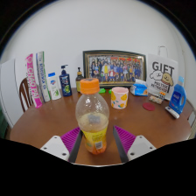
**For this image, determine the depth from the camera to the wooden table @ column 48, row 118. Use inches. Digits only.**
13.2

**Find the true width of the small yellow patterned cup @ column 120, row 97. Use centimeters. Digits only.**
8.2

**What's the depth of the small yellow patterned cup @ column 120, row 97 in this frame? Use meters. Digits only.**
0.368

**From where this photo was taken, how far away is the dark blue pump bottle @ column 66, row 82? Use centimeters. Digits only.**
52.0

